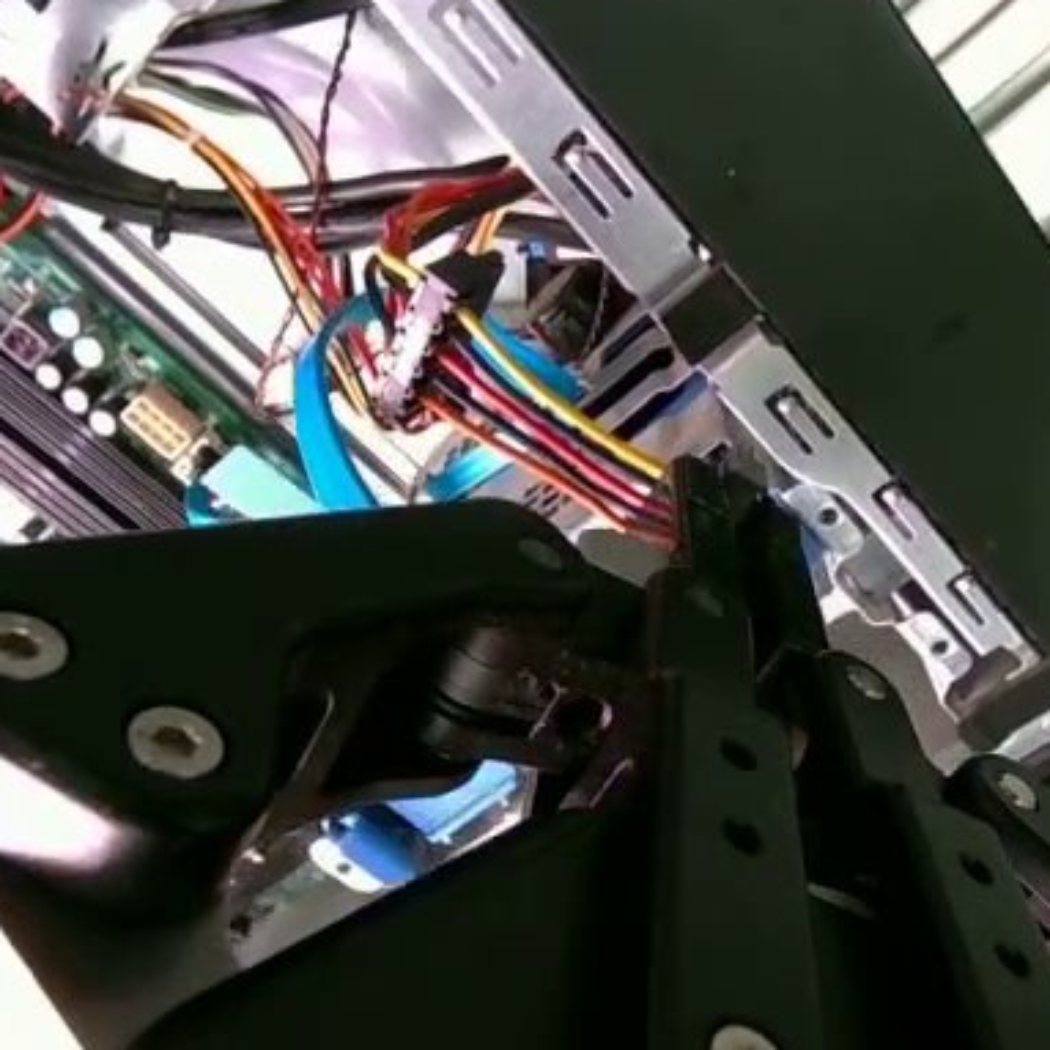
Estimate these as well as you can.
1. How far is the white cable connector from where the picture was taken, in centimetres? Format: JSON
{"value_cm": 14.9}
